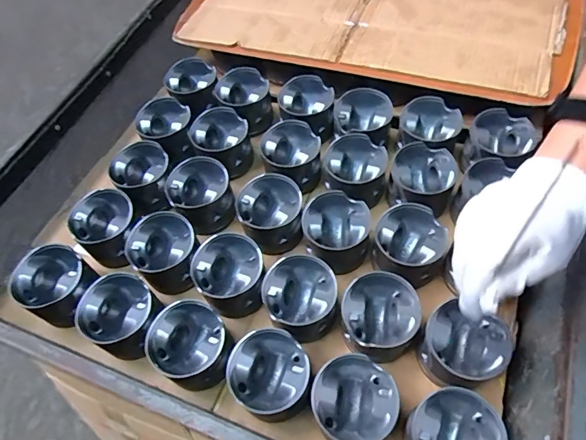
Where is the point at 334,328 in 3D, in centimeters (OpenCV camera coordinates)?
(5.3, 14.0, 55.3)

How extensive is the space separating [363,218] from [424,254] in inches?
3.44

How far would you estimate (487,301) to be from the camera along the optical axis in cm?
34.4

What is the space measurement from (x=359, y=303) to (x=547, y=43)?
507mm

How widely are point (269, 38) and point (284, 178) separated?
0.294m

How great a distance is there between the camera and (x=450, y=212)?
0.610 m

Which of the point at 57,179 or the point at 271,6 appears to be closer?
the point at 271,6

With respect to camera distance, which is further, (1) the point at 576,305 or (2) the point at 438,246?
(2) the point at 438,246

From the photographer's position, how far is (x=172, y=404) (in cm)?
40.1

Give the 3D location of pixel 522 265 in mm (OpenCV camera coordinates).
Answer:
(178, 35, 335)

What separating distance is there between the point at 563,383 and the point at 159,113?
0.636m

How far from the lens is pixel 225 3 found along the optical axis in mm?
809

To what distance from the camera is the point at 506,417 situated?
488mm

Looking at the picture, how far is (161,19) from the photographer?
772mm

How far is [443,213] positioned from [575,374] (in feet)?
0.912

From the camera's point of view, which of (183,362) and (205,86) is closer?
(183,362)

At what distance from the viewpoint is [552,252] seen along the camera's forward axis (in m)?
0.326

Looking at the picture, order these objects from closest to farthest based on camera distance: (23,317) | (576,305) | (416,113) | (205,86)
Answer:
(576,305) < (23,317) < (416,113) < (205,86)

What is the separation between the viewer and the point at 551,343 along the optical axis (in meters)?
0.433

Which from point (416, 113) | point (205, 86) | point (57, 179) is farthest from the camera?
point (57, 179)

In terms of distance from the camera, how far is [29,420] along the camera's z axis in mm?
1070

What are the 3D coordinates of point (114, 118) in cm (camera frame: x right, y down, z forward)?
(-61.5, -34.9, 148.5)
